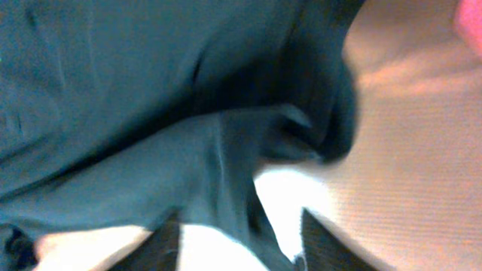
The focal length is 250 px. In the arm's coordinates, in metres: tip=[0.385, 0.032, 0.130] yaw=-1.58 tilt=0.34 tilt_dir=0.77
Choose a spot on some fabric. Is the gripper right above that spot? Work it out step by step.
Fabric: pixel (161, 90)
Where the gripper would land: (275, 145)
Error right in the image ≈ -0.114 m
Error up in the image ≈ 0.049 m
Image right, in the arm's axes = (cos(yaw), sin(yaw)) = (cos(-1.58), sin(-1.58)) = (-0.009, -1.000)
Image up, in the arm's axes = (-sin(yaw), cos(yaw)) = (1.000, -0.009)
Move = error right × image right + error up × image up = -0.114 × (-0.009, -1.000) + 0.049 × (1.000, -0.009) = (0.050, 0.114) m
Goal = tip + move = (0.385, 0.032) + (0.050, 0.114) = (0.435, 0.146) m
Length of the move = √(0.050² + 0.114²) = 0.124 m
Lined up (within 0.02 m)? 0.124 ≥ 0.02, so no
